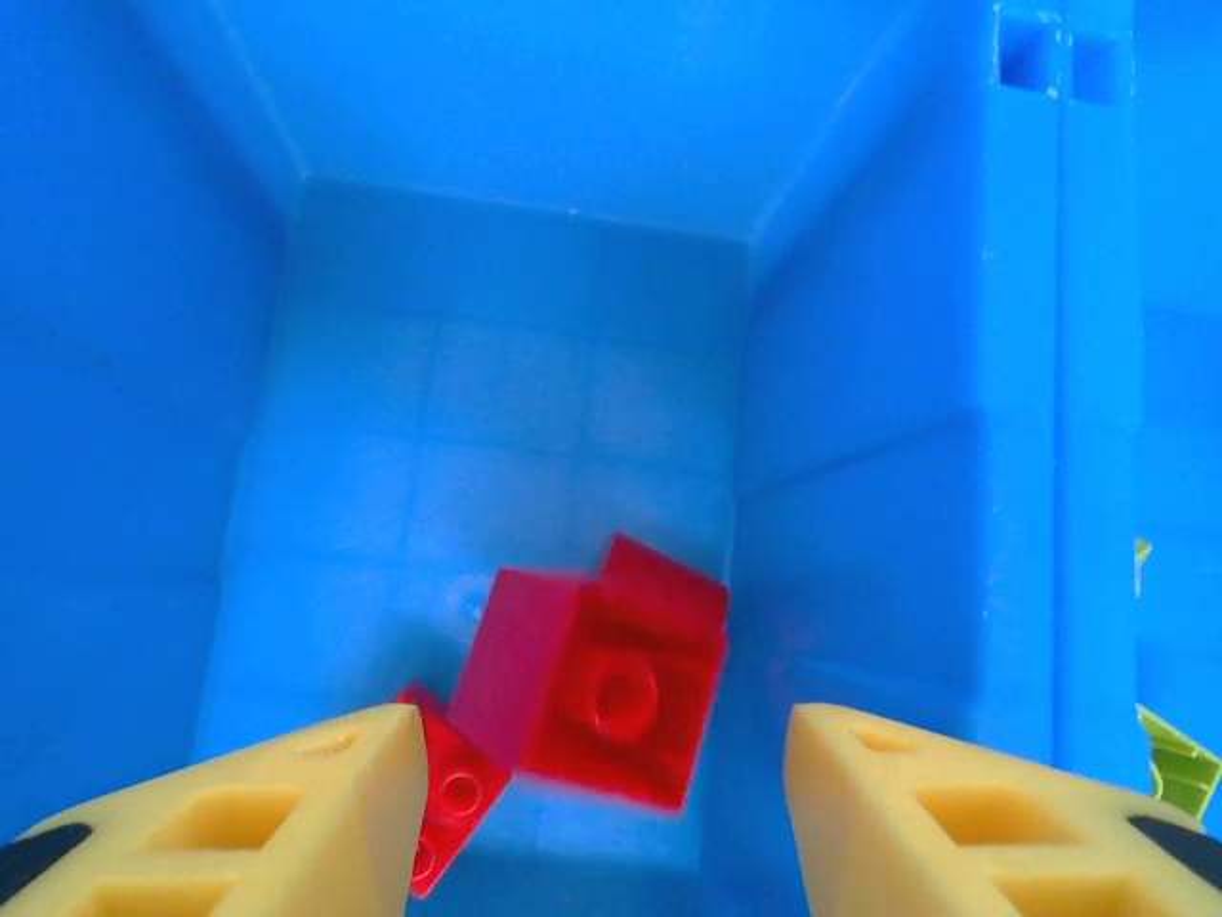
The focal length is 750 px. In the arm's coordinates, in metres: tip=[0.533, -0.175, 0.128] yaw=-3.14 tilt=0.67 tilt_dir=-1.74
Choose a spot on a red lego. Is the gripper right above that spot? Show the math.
Red lego: at (468, 782)
Spot straight below the gripper: (549, 681)
Gap right in the image ≈ -0.019 m
Gap up in the image ≈ -0.019 m
Image right, in the arm's axes = (cos(yaw), sin(yaw)) = (cos(-3.14), sin(-3.14)) = (-1.000, -0.002)
Image up, in the arm's axes = (-sin(yaw), cos(yaw)) = (0.002, -1.000)
Move = gap right × image right + gap up × image up = -0.019 × (-1.000, -0.002) + (-0.019) × (0.002, -1.000) = (0.019, 0.019) m
New position = tip + move = (0.533, -0.175) + (0.019, 0.019) = (0.552, -0.156) m
Length of the move = √(0.019² + 0.019²) = 0.027 m
Lined up (within 0.02 m)? 0.027 ≥ 0.02, so no
